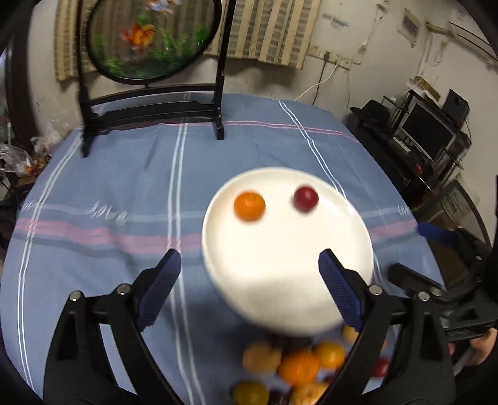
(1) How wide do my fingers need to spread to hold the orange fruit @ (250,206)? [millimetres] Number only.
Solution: 45
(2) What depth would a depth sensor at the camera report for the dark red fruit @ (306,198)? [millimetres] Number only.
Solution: 281
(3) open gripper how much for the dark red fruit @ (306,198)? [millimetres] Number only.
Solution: 40
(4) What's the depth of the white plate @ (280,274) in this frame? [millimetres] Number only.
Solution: 235
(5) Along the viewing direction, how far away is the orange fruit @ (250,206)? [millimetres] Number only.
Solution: 258
